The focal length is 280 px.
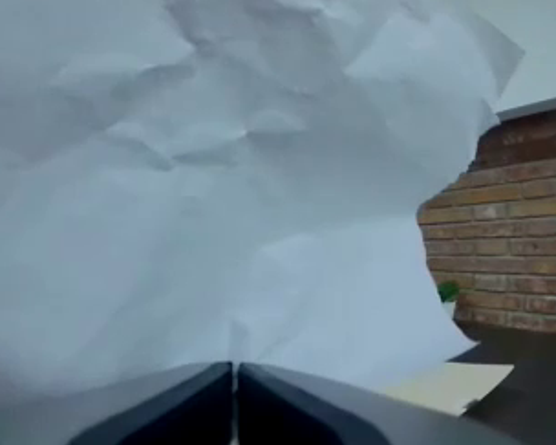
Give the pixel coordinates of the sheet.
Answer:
(72, 92)

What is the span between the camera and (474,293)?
884mm

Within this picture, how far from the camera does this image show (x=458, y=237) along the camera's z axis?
94.6 centimetres

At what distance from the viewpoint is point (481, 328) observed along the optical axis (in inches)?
31.68

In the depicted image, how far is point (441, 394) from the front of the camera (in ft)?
1.37

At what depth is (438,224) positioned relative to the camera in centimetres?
101.1

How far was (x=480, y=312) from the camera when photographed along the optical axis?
86.1 cm

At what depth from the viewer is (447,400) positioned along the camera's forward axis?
0.39 meters

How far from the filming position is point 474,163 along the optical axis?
0.89 m

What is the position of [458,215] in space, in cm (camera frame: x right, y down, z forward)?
(66.9, -3.0, 94.7)
